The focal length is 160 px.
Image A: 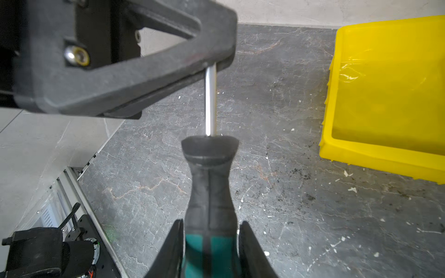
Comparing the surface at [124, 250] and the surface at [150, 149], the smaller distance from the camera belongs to the surface at [124, 250].
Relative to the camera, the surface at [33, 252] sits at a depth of 25.0cm.
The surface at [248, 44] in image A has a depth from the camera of 48.3cm.
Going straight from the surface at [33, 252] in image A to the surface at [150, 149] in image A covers 26.1cm.
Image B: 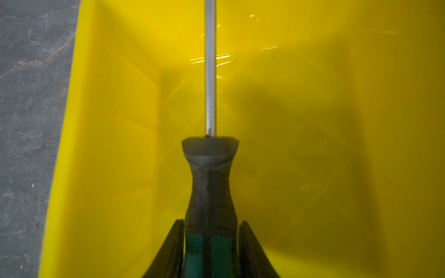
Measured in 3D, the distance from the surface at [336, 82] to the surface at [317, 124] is 3.0cm.
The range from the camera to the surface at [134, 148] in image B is 11.3cm.
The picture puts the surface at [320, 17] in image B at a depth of 10.1cm.
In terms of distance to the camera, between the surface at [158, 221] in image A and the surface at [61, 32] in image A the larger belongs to the surface at [158, 221] in image A.
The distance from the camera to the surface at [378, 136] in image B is 8.8cm.
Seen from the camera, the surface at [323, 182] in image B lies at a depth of 10.6cm.
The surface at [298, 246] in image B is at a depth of 10.5cm.
